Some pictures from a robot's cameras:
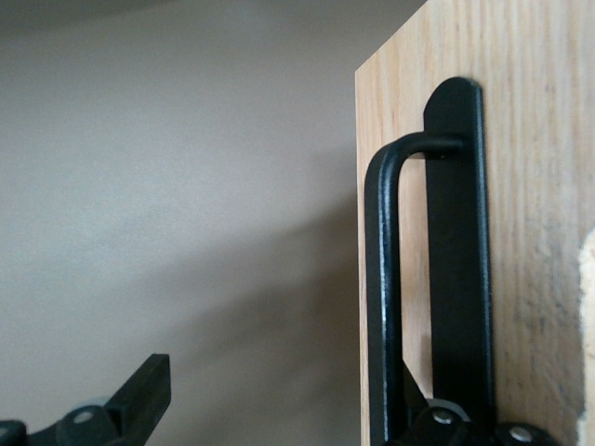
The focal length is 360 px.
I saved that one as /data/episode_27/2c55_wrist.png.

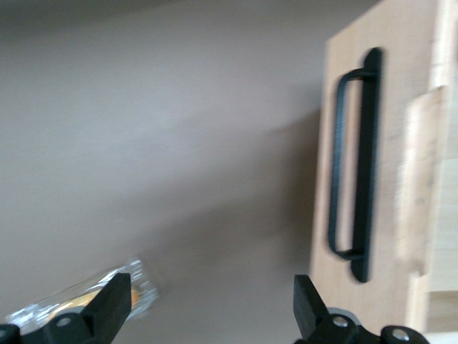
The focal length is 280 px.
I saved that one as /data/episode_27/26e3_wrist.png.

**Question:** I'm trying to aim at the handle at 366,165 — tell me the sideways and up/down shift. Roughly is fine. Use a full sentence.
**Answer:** Aligning the claw with the handle at 366,165 in the gripper frame takes 5 inches right and 2 inches up.

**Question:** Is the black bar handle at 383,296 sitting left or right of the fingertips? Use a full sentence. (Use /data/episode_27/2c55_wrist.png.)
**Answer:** Aligning the TCP with the black bar handle at 383,296 requires a shift to the right.

